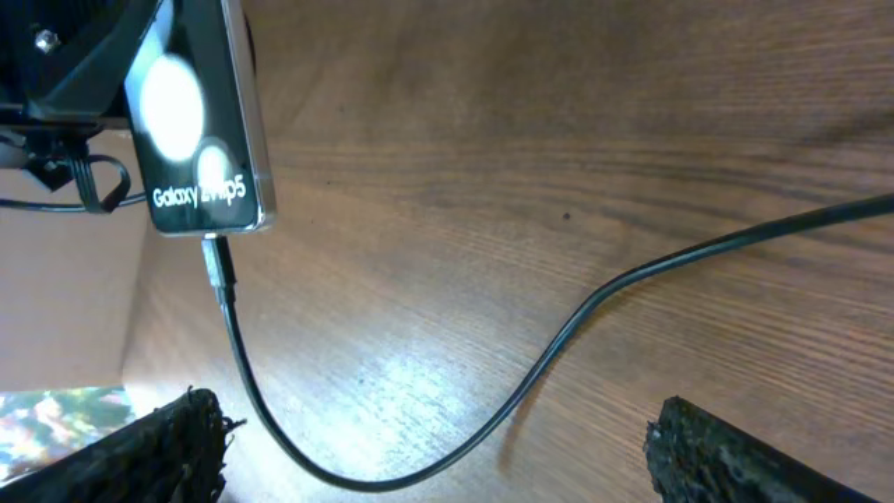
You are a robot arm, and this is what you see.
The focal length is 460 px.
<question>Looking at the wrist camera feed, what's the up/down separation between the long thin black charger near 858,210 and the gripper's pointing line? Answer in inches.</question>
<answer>In the gripper's frame, the long thin black charger near 858,210 sits relative to its pointing line, up or down, at 1 inch up.</answer>
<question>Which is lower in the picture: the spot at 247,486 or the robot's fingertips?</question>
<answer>In the picture, the spot at 247,486 appears lower than the robot's fingertips.</answer>
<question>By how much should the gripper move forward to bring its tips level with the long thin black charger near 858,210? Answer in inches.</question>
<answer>The forward offset of the long thin black charger near 858,210 from the gripper's fingertips along the gripper's axis is 2 inches.</answer>
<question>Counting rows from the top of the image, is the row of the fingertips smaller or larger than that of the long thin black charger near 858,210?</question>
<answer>The row number is larger for the fingertips.</answer>
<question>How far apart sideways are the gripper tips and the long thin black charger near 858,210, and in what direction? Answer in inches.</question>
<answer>The side offset from the fingertips to the long thin black charger near 858,210 works out to 5 inches right.</answer>
